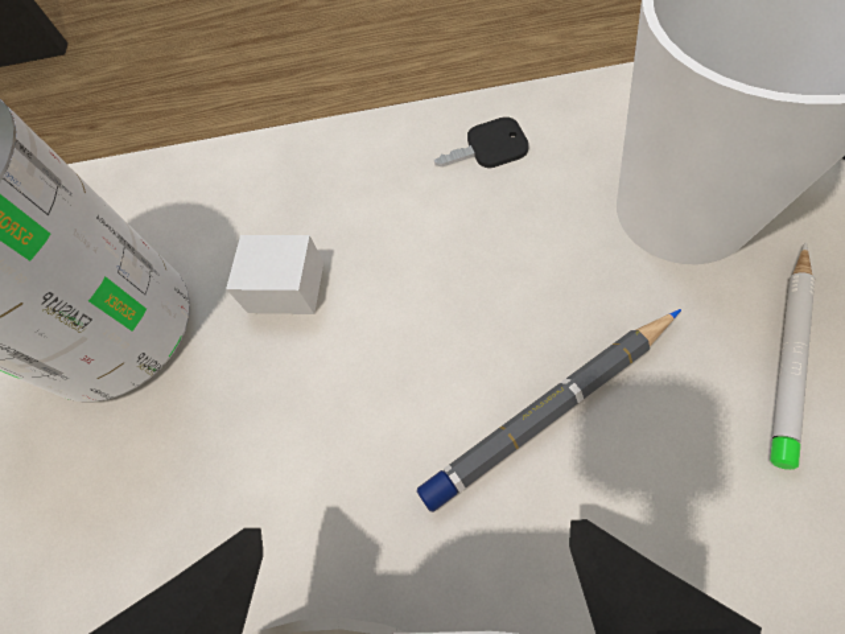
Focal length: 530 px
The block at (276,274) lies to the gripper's left.
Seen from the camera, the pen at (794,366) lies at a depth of 20 cm.
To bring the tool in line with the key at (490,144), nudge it right.
